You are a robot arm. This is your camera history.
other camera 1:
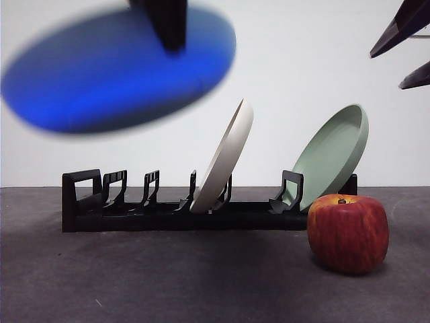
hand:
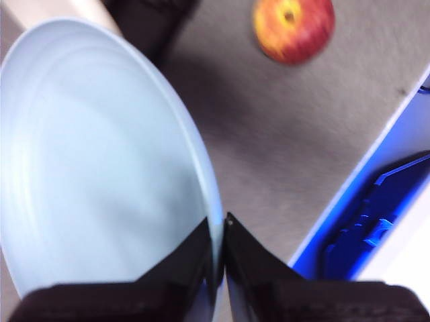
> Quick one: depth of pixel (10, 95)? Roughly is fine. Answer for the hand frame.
Roughly 20 centimetres.
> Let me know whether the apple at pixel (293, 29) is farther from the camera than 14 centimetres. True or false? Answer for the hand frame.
True.
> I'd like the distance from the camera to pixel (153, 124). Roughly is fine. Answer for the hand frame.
Roughly 15 centimetres.
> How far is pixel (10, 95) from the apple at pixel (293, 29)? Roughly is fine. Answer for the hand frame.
Roughly 24 centimetres.
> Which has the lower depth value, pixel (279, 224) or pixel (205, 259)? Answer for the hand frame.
Pixel (205, 259).
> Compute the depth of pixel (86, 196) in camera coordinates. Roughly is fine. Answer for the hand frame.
Roughly 20 centimetres.
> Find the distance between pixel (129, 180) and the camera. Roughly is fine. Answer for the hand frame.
Roughly 18 centimetres.
